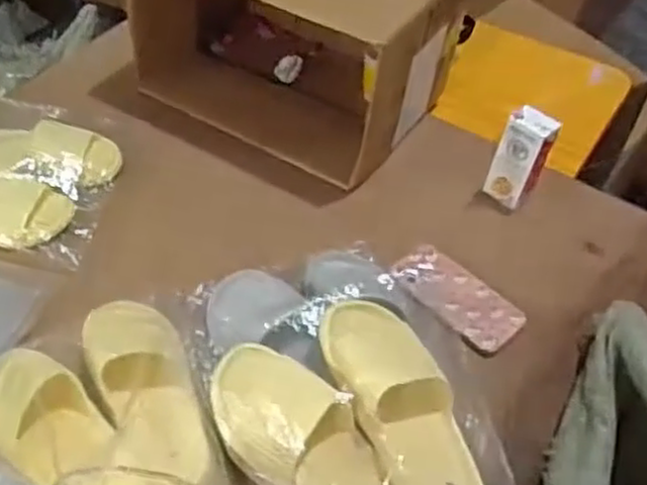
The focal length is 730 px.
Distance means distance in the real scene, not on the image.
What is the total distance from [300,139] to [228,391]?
0.496 meters

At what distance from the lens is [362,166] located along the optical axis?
952mm

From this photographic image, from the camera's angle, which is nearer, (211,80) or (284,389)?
(284,389)

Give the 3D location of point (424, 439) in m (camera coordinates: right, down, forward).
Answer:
(0.095, 0.189, 0.720)

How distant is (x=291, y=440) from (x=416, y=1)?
53.0 centimetres

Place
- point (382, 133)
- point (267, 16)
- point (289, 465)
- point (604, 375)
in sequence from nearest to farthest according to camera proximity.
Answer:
point (289, 465)
point (604, 375)
point (382, 133)
point (267, 16)

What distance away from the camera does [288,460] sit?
2.253ft

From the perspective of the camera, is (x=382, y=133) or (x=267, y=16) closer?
(x=382, y=133)

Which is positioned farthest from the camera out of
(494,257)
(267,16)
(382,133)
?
(267,16)

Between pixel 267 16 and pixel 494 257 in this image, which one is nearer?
pixel 494 257

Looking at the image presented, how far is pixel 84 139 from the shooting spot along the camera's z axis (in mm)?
975

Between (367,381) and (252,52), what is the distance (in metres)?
0.644

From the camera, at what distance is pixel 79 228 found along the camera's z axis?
89.6 cm

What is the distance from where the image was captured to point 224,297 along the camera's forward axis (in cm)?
82.7

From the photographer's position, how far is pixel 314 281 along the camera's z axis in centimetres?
86.7

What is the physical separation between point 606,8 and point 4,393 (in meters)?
2.087

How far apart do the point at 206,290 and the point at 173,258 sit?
1.025 feet

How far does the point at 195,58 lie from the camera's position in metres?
1.128

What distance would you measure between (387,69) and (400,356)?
0.346 metres

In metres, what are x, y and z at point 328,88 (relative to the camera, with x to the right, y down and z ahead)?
(0.005, -0.231, 1.102)

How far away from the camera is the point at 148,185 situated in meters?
1.115

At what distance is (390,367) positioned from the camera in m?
0.720

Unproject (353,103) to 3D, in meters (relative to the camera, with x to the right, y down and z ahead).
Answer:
(0.042, -0.205, 1.089)
